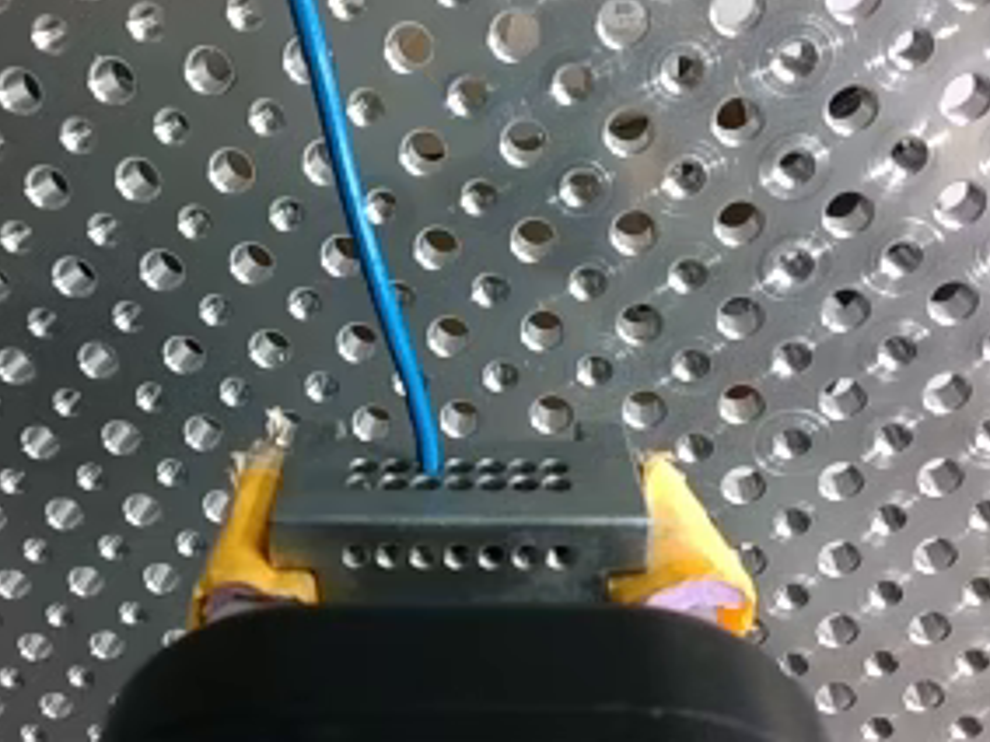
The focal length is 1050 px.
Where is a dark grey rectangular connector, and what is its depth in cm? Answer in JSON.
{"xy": [512, 530], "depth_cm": 11.3}
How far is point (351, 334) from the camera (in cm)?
22.8
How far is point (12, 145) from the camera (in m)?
0.218
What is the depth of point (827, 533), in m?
0.235
